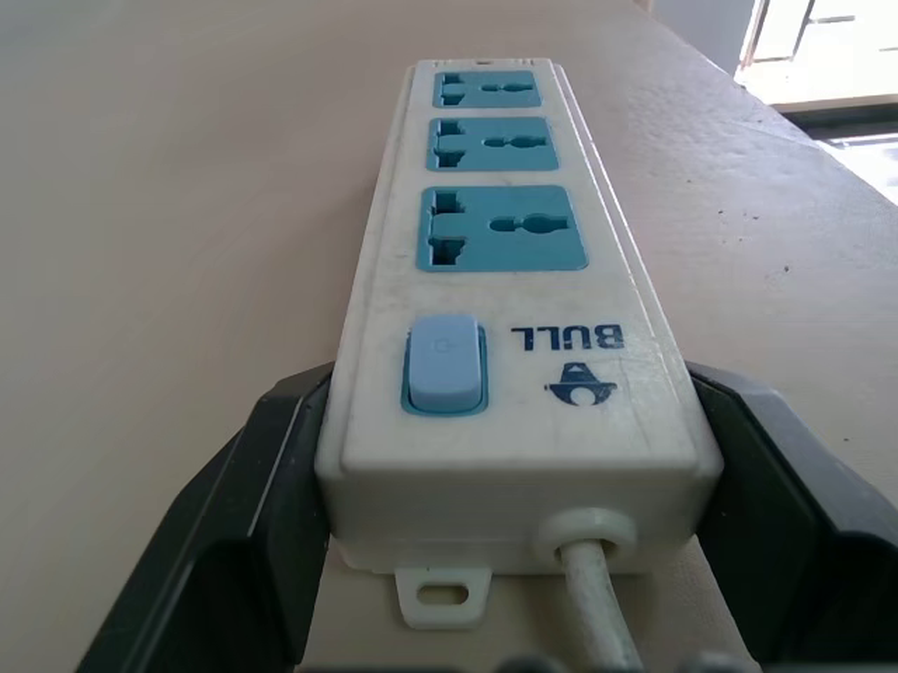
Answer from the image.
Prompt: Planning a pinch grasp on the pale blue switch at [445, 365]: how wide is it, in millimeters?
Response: 12mm

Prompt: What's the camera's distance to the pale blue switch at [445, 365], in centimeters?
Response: 8.2cm

